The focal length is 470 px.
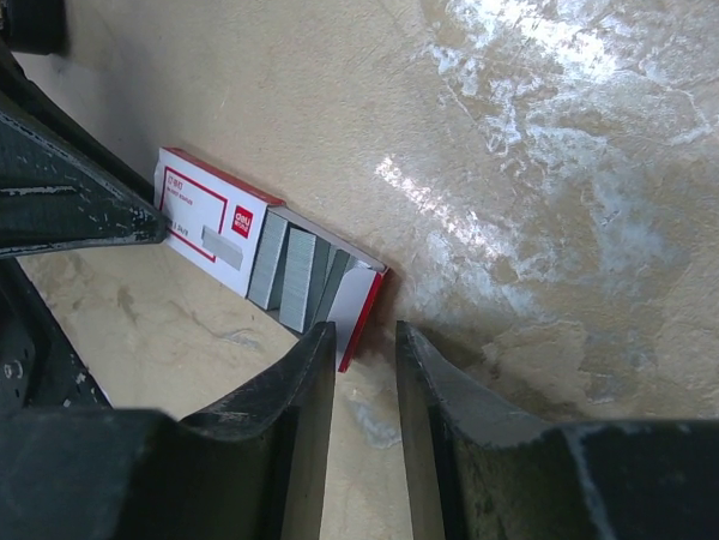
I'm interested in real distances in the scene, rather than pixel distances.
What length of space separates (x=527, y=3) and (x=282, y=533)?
13.1cm

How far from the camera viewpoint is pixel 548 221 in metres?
0.12

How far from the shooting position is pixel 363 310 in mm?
153

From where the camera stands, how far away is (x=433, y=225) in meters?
0.14

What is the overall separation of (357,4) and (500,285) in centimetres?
9.9

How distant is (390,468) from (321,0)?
160mm

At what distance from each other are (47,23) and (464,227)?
0.25 meters

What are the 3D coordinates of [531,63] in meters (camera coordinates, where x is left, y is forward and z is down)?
(-0.044, 0.121, -0.053)

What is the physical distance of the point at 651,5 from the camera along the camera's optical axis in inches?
4.11

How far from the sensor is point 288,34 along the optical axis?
167mm

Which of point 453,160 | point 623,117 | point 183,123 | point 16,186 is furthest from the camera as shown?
point 183,123

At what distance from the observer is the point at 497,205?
0.427 feet

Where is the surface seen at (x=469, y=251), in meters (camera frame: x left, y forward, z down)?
(-0.032, 0.137, -0.005)

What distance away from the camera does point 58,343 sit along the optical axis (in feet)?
1.00

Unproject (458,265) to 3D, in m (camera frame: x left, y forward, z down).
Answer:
(-0.029, 0.139, -0.001)

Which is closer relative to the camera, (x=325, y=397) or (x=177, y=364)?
(x=325, y=397)

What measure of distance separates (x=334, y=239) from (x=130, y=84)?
0.480ft

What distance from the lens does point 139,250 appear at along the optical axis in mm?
240

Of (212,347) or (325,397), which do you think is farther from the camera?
(212,347)

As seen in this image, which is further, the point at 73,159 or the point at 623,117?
the point at 73,159

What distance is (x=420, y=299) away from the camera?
148mm

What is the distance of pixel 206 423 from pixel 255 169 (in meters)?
0.13

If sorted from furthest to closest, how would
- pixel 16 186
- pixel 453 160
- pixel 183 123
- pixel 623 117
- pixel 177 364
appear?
1. pixel 177 364
2. pixel 183 123
3. pixel 16 186
4. pixel 453 160
5. pixel 623 117
